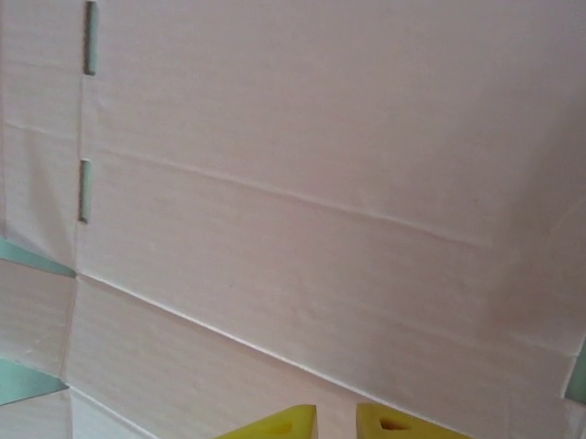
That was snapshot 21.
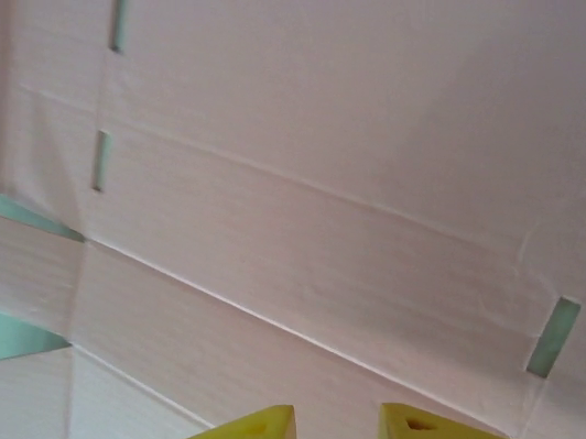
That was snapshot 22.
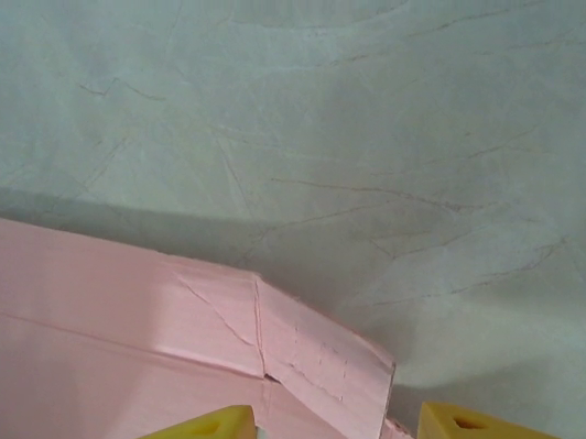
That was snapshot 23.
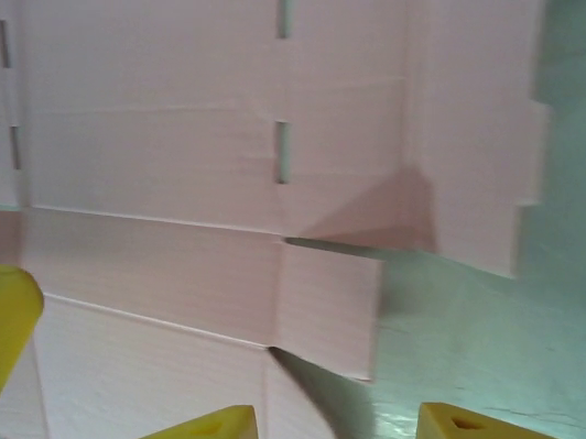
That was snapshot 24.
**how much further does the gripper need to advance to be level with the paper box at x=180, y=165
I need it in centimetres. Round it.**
9 centimetres

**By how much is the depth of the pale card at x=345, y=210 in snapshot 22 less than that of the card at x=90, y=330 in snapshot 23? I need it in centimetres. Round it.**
4 centimetres

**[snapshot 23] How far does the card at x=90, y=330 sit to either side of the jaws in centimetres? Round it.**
left by 9 centimetres

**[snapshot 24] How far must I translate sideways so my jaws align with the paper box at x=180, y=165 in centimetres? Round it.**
left by 6 centimetres

